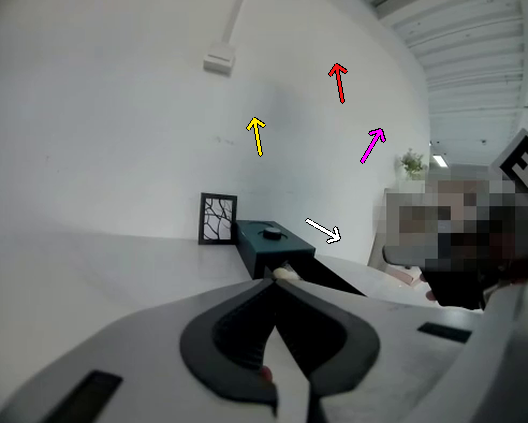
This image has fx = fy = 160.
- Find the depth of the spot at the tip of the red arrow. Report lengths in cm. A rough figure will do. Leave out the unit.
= 54
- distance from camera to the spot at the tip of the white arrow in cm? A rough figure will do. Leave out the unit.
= 72
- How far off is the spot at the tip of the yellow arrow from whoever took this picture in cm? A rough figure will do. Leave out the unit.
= 47
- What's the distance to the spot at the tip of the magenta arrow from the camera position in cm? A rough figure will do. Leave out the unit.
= 72
